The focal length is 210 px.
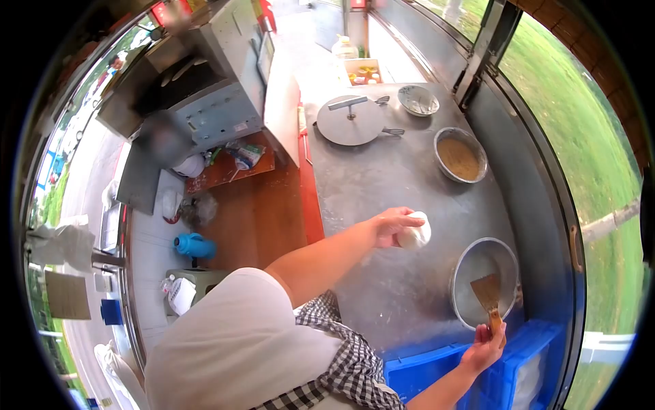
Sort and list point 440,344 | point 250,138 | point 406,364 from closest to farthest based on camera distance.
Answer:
1. point 406,364
2. point 440,344
3. point 250,138

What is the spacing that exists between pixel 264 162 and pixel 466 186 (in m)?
1.247

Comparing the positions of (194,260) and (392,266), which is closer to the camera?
(392,266)

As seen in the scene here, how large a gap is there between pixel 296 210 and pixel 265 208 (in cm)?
24.9

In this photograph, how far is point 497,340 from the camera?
0.291 m

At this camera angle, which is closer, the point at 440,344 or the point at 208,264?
the point at 440,344

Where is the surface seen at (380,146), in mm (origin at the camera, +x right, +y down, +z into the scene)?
(156, -248, 706)

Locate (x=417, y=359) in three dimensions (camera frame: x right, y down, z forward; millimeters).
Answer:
(246, 426, 491)

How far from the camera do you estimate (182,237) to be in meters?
1.156

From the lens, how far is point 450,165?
0.666 metres

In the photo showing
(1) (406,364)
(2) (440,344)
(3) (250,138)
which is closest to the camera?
(1) (406,364)

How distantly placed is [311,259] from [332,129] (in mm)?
510

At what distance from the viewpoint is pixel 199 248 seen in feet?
4.295

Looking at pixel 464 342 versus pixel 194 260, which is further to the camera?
pixel 194 260

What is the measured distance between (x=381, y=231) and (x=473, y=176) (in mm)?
489

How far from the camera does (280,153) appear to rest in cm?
142.0

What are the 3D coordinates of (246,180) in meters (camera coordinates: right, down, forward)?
(-0.730, -0.294, 1.586)

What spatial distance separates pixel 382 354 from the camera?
0.538 m

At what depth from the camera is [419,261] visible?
60.0 cm

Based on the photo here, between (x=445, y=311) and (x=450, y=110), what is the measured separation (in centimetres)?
79.4

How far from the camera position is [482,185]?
662 millimetres

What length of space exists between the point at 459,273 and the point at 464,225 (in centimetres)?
19.1

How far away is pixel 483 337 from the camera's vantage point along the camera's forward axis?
1.155ft
